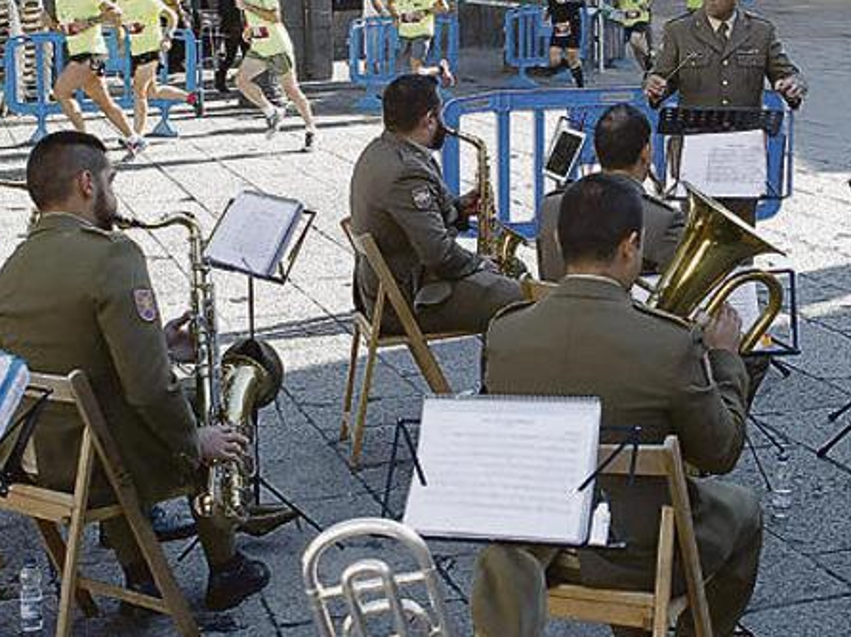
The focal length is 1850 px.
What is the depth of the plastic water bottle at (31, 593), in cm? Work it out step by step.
Edges: (30, 560), (32, 636)
Physical size ≈ 23.5 cm
Size in pixels = √((32 - 30)² + (636 - 560)²) = 76 px
Depth = focal length · physical size / size in pixels = 1850 · 23.5 / 76 = 572.0 cm
